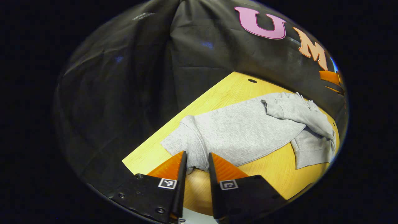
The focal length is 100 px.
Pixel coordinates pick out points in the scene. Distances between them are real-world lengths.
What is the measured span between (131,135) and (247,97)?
1.699 feet

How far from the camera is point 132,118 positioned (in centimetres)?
37.4

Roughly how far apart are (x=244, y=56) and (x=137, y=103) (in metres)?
0.639

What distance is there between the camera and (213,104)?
0.847 ft

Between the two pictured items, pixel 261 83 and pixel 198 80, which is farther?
pixel 198 80

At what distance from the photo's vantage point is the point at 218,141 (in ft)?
0.527

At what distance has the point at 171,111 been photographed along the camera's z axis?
2.164ft

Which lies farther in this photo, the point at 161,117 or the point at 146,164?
the point at 161,117

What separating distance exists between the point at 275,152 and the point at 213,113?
166 millimetres

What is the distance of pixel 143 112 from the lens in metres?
0.435

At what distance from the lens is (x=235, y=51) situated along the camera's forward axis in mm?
447

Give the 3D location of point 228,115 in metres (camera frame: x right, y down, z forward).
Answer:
(0.063, 0.003, 0.211)

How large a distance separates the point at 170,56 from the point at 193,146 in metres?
0.579

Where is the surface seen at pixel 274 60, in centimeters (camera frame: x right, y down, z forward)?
(42.2, -34.4, 36.0)

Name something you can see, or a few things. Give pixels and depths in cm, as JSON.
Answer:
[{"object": "grey sweatshirt", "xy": [245, 131], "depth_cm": 17.7}, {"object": "yellow wooden table", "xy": [218, 96], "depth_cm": 29.3}]

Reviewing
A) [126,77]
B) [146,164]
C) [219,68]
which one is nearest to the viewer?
[146,164]

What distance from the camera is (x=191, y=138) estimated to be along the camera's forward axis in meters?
0.153

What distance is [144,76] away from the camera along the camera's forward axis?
377 mm
